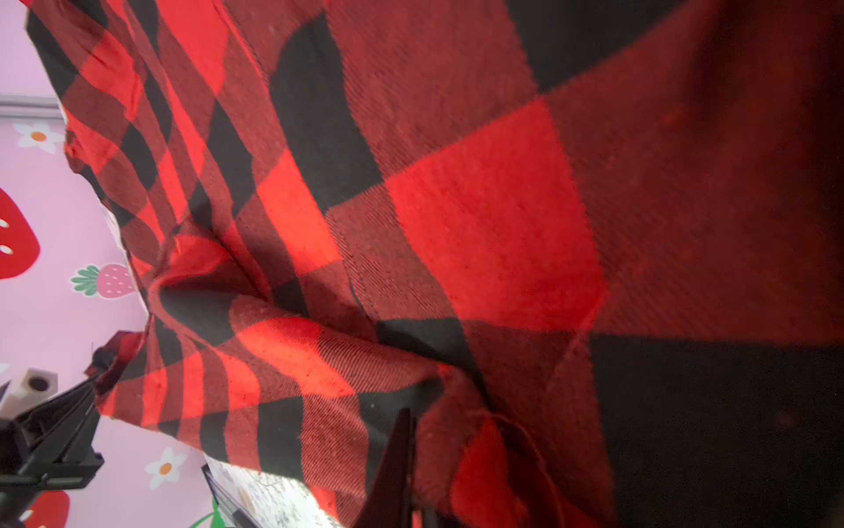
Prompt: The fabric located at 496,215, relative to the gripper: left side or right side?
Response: Right.

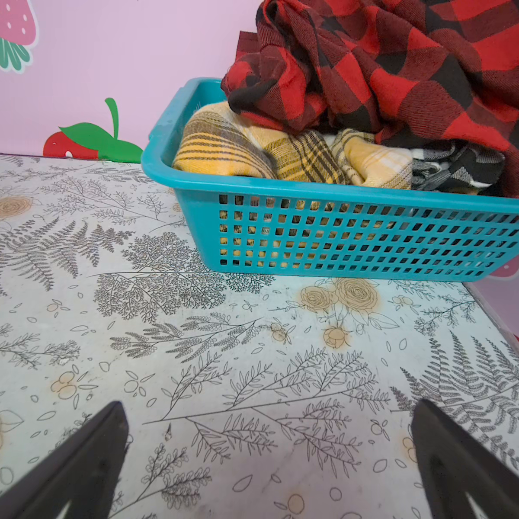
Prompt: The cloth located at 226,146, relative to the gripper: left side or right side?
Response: Left.

